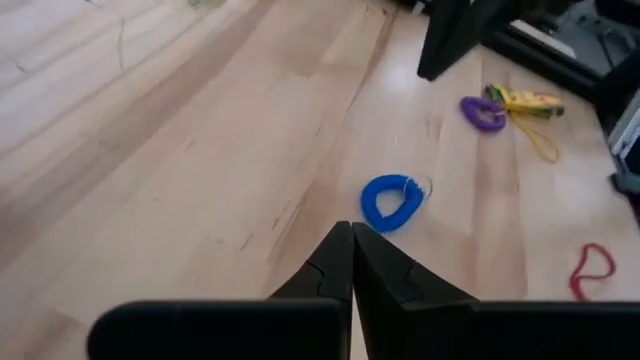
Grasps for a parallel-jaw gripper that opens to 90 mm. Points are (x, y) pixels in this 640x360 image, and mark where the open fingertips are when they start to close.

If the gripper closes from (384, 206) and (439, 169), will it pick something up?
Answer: No

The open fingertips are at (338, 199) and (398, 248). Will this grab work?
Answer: No

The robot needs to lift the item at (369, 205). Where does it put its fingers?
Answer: [[360, 172], [419, 228]]

